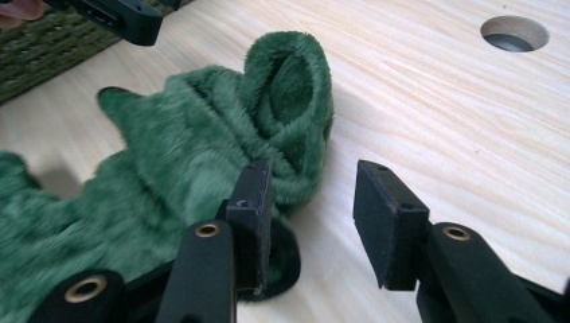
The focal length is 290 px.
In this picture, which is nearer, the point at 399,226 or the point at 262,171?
the point at 399,226

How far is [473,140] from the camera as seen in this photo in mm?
197

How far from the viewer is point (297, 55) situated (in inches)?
7.00

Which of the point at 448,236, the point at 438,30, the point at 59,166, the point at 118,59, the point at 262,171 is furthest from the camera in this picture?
the point at 118,59

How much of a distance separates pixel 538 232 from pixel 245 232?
177 millimetres

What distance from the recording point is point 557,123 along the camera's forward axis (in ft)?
0.641

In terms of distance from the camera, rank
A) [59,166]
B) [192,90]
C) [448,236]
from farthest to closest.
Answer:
[59,166] → [192,90] → [448,236]

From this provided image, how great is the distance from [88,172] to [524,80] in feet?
1.119

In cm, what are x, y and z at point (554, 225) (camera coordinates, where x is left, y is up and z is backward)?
(-15.1, -3.6, -16.2)

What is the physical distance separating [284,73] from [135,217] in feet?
0.403

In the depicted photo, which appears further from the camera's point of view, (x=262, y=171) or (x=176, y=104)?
(x=176, y=104)

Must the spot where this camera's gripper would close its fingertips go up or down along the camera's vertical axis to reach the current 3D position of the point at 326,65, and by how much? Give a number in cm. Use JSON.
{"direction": "up", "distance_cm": 6.3}

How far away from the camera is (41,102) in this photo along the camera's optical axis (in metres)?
0.279

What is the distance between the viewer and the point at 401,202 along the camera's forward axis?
7.4 centimetres

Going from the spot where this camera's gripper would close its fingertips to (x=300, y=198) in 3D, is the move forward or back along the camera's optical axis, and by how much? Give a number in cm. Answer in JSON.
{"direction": "forward", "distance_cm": 4.5}

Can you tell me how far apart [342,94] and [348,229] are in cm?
11.0

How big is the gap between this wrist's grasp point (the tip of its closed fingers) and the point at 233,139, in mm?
71

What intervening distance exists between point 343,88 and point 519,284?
0.203 m

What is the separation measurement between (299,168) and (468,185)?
0.107 metres

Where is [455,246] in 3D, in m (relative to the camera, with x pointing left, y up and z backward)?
(-0.036, -0.018, -0.062)

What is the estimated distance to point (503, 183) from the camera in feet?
0.585

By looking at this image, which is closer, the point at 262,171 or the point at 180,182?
the point at 262,171

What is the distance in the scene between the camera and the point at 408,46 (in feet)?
0.832

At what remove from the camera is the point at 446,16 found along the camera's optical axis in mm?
268

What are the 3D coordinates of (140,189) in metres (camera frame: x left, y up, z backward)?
(0.083, -0.016, -0.168)

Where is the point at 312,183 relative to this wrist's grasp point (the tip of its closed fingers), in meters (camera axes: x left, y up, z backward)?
(-0.007, -0.006, -0.048)

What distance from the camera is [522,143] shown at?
191mm
